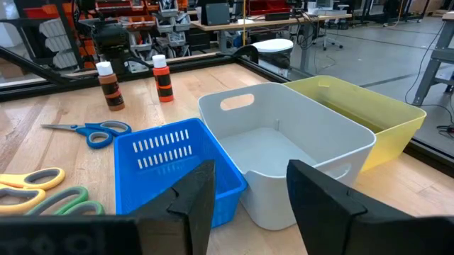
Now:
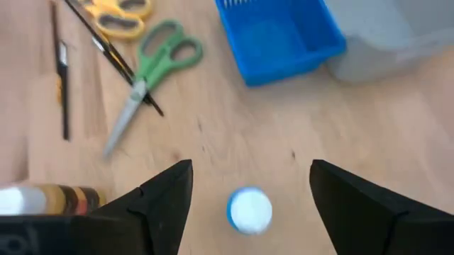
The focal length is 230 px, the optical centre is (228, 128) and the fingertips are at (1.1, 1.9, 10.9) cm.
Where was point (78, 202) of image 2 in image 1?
out of view
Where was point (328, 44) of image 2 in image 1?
[233, 183]
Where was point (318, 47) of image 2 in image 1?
[227, 188]
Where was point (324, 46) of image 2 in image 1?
[231, 185]
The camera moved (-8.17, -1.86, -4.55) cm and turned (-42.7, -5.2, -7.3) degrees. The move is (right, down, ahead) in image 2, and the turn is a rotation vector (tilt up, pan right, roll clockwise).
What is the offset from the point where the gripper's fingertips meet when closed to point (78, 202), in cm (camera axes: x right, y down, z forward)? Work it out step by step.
In image 1: out of view, so can't triangulate
Estimated depth ≈ 20.3 cm
Right of the camera ≈ -13.4 cm
Down from the camera ≈ 6.6 cm
Offset = (right, down, depth) - fingertips = (-13.4, 6.6, 20.3) - (1.1, 1.9, 10.9) = (-14.5, 4.7, 9.4) cm
Between the fingers? no
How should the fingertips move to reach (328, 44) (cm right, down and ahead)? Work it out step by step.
In image 1: (233, 183)
Lens distortion: small
Corrected for the turn = (233, 183) rotated by (42.7, 5.2, 7.3) degrees = (261, 1)
Parallax in x = 261 - 328 = -67 px
Pixels from centre = 261 - 228 = 33 px
Depth = (focal length · move right - pixels from centre · move ahead) / parallax = (230 · (-8.17) - 33 · (-4.55)) / (-67) = (-1879.1 - (-150.15)) / (-67) = -1728.95 / (-67) = 25.8 cm
Right of the camera ≈ 11.4 cm
Down from the camera ≈ -9.5 cm
Offset = (right, down, depth) - fingertips = (11.4, -9.5, 25.8) - (1.1, 1.9, 10.9) = (10.3, -11.4, 14.9) cm
Between the fingers? no
